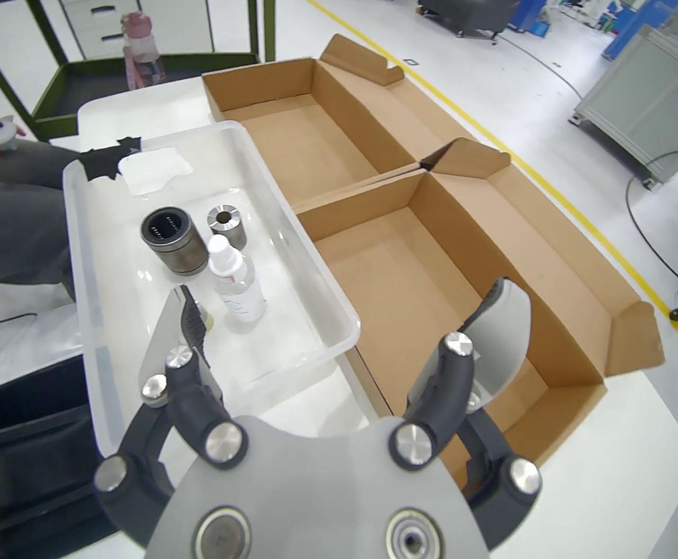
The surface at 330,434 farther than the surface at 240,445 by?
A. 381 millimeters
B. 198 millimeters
B
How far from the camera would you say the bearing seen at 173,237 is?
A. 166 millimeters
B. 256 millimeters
B
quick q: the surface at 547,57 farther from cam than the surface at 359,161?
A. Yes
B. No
A
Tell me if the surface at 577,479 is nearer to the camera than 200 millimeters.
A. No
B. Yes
A
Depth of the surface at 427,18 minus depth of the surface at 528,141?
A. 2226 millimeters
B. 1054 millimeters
B
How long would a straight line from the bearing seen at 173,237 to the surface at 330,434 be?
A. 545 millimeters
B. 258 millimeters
B
